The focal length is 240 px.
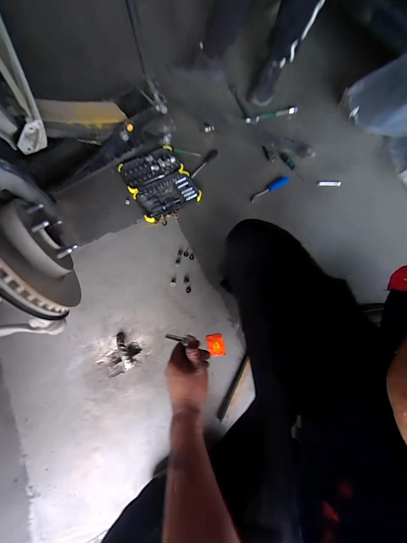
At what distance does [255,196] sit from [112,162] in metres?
0.648

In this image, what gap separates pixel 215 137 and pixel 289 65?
57.3cm

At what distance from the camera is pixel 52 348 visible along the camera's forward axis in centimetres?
84.1

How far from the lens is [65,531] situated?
2.193 feet

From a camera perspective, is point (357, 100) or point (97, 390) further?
point (357, 100)

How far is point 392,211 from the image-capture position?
3.858 feet

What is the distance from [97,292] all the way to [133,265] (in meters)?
0.167

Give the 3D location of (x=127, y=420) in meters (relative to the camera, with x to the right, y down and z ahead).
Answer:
(-0.242, 0.474, 0.773)

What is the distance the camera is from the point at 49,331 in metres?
0.549

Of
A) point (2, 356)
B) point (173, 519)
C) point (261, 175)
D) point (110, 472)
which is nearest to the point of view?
point (173, 519)

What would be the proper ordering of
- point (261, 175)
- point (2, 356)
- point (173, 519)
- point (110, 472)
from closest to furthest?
1. point (173, 519)
2. point (110, 472)
3. point (2, 356)
4. point (261, 175)

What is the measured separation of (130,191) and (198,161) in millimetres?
352

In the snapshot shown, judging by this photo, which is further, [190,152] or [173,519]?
[190,152]

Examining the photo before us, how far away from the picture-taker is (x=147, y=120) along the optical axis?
39.71 inches

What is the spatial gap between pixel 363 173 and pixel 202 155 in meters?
0.761

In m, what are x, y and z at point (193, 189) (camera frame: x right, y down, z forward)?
(-0.043, -0.347, 1.032)

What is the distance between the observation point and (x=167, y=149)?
3.636ft

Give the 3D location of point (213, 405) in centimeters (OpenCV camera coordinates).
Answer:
(3.3, 43.1, 78.4)

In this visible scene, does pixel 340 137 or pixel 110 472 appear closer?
pixel 110 472

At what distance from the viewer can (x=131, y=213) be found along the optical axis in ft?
3.283

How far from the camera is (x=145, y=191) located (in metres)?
1.023

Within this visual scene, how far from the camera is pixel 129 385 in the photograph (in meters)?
0.807

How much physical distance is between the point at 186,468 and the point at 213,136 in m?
1.197
